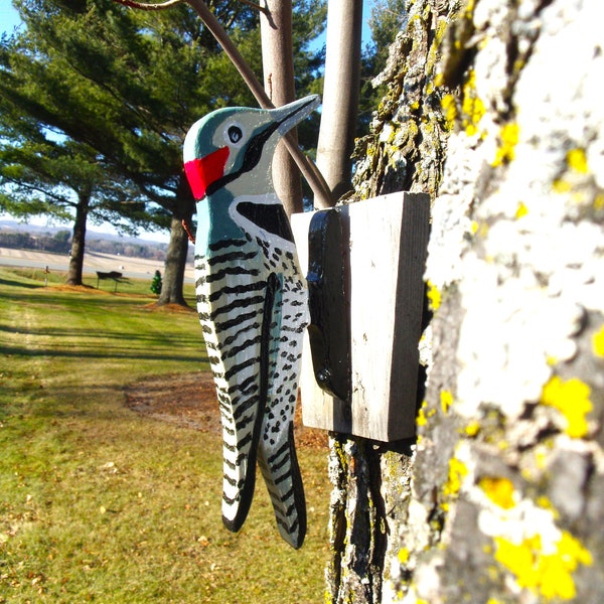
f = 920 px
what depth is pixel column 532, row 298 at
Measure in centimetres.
Approximately 34.2cm.

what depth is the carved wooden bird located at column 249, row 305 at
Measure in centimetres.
Approximately 55.2cm.

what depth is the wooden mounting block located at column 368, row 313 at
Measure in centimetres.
Approximately 57.8cm.

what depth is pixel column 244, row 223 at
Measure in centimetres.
Approximately 55.7cm.

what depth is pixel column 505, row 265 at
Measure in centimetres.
Approximately 35.1cm.

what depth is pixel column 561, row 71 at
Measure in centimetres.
Approximately 34.1cm.

